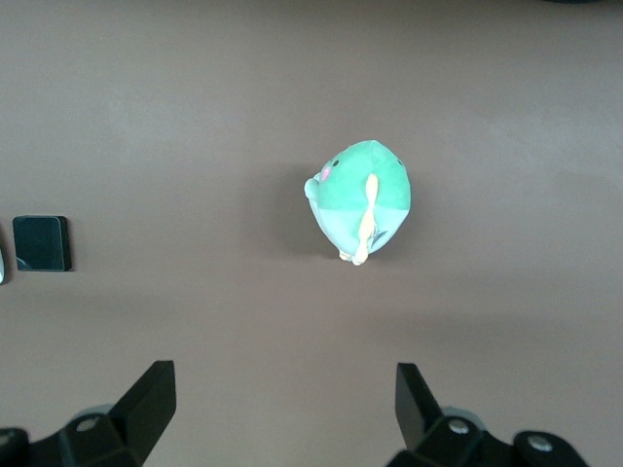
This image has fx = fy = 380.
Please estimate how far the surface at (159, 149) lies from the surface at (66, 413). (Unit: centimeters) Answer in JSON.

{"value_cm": 46.0}

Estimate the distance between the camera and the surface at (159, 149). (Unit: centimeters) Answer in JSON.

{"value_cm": 55.5}

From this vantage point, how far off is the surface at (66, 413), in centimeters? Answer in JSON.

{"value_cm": 61.4}

